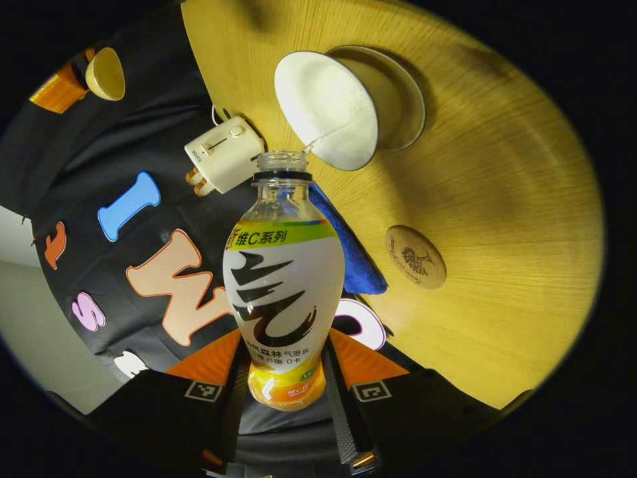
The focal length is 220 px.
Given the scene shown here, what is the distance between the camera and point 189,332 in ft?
1.863

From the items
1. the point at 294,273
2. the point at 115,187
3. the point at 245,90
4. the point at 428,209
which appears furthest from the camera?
the point at 115,187

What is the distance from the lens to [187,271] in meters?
0.601

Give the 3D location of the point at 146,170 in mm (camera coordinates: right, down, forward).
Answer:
(-581, -278, 522)

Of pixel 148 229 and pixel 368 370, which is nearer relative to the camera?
pixel 368 370

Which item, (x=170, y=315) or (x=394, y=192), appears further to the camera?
(x=170, y=315)

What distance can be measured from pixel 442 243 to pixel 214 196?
0.670 metres

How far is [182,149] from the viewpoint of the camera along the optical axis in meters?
0.549

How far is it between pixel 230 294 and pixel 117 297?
915mm

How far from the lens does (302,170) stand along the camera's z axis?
0.093 meters

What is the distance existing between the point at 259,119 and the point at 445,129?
365 mm

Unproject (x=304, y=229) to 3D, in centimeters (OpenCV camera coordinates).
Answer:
(-0.5, -0.4, 8.2)

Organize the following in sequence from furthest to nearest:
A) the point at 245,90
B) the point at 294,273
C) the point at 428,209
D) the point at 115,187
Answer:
1. the point at 115,187
2. the point at 245,90
3. the point at 428,209
4. the point at 294,273

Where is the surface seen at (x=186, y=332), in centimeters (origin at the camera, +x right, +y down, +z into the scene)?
(-44.8, 37.7, 56.6)

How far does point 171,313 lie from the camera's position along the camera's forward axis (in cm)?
56.7

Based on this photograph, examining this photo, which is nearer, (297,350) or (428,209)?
(297,350)

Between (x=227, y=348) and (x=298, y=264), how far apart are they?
0.227 feet

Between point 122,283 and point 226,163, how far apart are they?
2.302 feet

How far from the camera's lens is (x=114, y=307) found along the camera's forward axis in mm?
521

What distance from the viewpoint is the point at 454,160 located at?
0.102 metres

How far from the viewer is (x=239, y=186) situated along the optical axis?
2.150 feet

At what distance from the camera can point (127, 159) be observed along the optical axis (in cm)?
46.9

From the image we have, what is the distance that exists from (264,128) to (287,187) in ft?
1.164
